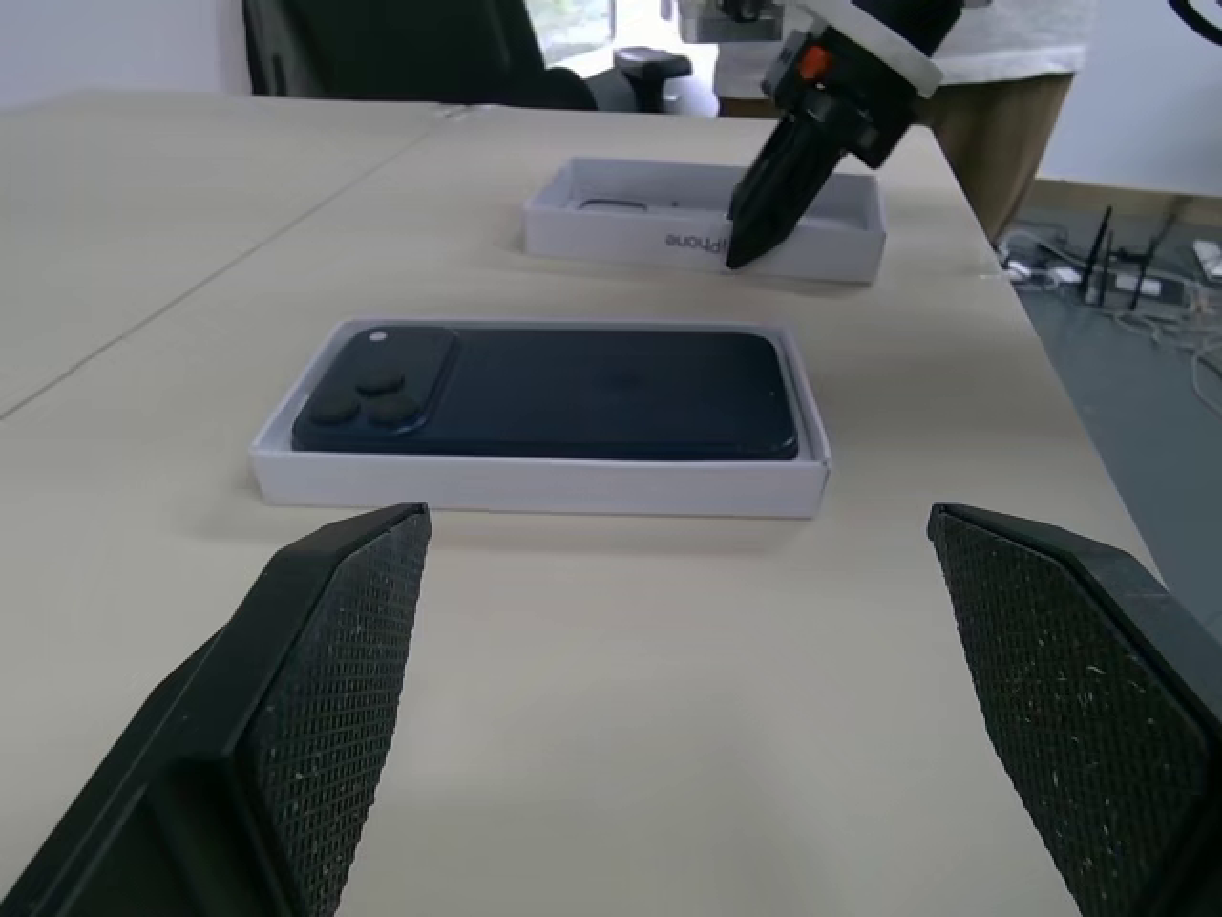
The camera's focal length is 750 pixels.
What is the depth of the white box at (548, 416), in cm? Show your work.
Physical size ≈ 17.8 cm
Edge pixels: (276, 411), (820, 422)
Apparent size = √((820 − 276)² + (422 − 411)²) = 544 px
Depth = focal length × physical size / apparent size = 750 × 17.8 / 544 = 24.5 cm
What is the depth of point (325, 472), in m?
0.23
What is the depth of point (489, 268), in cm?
39.3
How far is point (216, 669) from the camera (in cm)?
6.2
